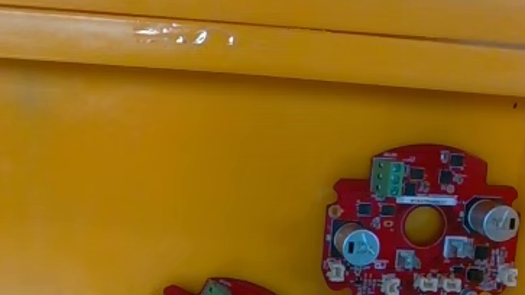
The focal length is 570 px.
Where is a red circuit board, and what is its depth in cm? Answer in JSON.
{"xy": [441, 285], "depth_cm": 25.9}
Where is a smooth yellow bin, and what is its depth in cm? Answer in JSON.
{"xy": [83, 48], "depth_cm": 17.5}
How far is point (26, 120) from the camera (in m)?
0.245
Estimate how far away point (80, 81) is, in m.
0.241
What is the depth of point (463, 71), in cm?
18.2
